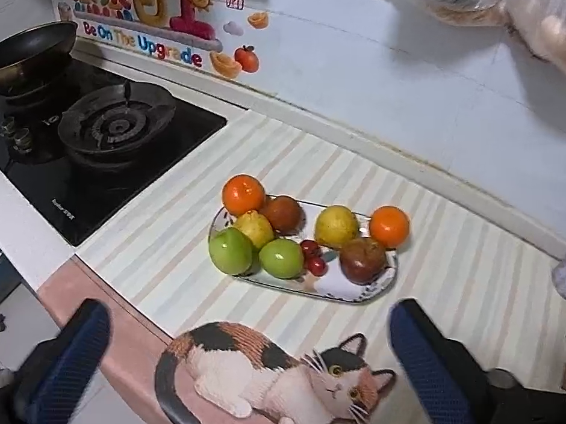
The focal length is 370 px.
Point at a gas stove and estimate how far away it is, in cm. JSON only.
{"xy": [126, 139], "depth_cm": 68.0}
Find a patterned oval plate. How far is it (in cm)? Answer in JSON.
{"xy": [333, 286], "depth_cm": 49.7}
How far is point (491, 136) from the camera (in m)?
0.50
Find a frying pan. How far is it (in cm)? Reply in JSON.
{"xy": [46, 55], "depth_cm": 74.5}
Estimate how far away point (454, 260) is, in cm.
52.9
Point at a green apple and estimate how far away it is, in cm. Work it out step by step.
Location: (230, 248)
Endpoints: (221, 231), (242, 273)
Size in the image = sqrt((242 - 221)^2 + (273 - 231)^2) = 47 px
Physical size ≈ 6.0 cm
Depth = focal length * physical size / size in the image = 370 * 6.0 / 47 = 47.2 cm
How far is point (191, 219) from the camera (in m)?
0.59
